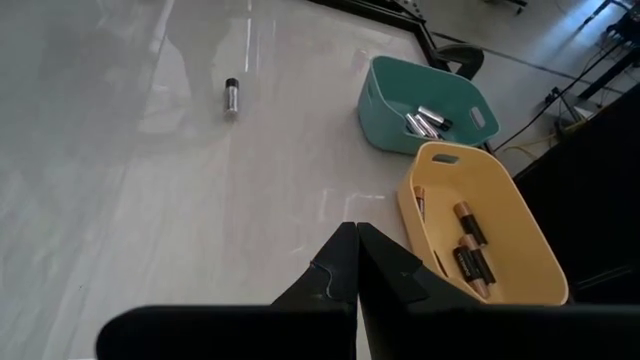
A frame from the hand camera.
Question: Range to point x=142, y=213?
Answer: 23.9 centimeters.

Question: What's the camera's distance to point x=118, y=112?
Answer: 28.3 centimeters.

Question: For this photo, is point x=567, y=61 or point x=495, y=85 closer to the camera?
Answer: Point x=495, y=85.

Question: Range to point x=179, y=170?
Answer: 27.0 centimeters.

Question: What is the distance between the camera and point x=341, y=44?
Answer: 47.8 centimeters.

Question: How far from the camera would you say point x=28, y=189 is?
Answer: 22.2 centimeters.

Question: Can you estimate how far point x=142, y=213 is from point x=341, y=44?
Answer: 36.7 centimeters.

